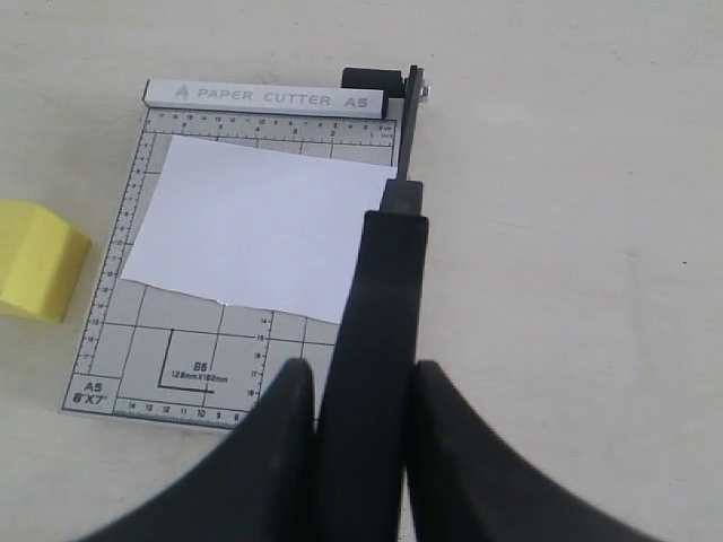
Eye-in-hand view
> Which way — right or left — should the gripper move to back off from the yellow cube at pixel (43, 251)?
right
> In camera terms, the target is the paper at pixel (246, 226): what left/right, up/down and forward/back move should the yellow cube at pixel (43, 251) make to get there?
right by 12.8 centimetres, then up by 1.5 centimetres, then back by 0.7 centimetres
